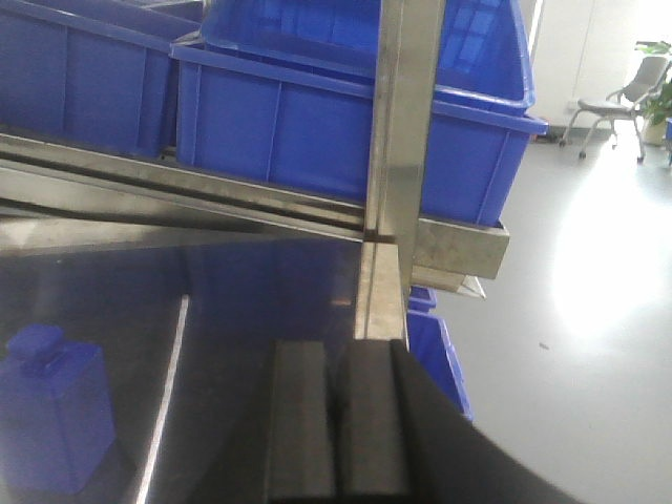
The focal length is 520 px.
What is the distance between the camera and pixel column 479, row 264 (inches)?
26.1
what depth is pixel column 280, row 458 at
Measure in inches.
3.1
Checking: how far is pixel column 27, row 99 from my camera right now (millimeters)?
689
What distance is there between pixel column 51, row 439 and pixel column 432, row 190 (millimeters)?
488
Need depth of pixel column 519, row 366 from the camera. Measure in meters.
1.583
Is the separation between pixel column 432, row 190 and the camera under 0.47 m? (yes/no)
no
